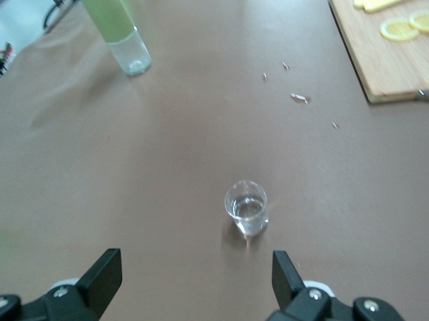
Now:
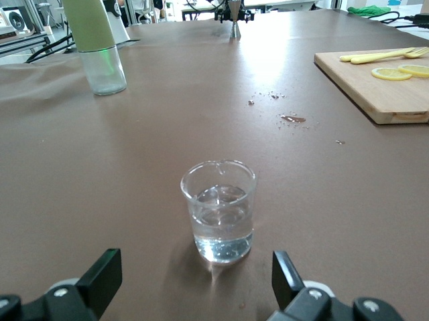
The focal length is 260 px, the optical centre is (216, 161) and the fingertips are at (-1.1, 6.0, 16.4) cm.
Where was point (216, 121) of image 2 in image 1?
[236, 105]
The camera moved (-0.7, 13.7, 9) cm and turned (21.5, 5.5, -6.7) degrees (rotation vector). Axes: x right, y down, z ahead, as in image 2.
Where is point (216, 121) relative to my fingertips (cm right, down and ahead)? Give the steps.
Match in image 1: (236, 105)
Lens distortion: small
Corrected for the turn = (236, 105) rotated by (-21.5, -5.5, 6.7) degrees = (211, 205)
Disparity in y = 205 − 121 = 84 px
Pixels from centre = 205 − 161 = 44 px
Depth = (focal length × move down − pixels from centre × move ahead) / disparity = (260 × 13.7 − 44 × 9) / 84 = (3562 − 396) / 84 = 3166 / 84 = 37.7 cm
Right of the camera = (x − centre x) × depth / focal length = (216 − 216) × 37.7 / 260 = 0.0 cm
Down from the camera = (y − centre y) × depth / focal length = (121 − 161) × 37.7 / 260 = -5.8 cm
From the fingertips = (right, down, depth) − fingertips = (0.0, -5.8, 37.7) − (-1.1, 6.0, 16.4) = (1.1, -11.8, 21.3) cm
Between the fingers? no
